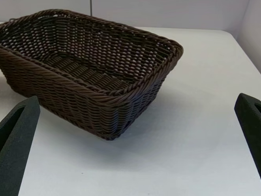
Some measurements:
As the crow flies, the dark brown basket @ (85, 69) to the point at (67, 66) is 0.038m.
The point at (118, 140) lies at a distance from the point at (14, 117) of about 0.285m.
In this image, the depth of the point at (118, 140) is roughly 0.380m.
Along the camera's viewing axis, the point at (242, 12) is 0.712m out.
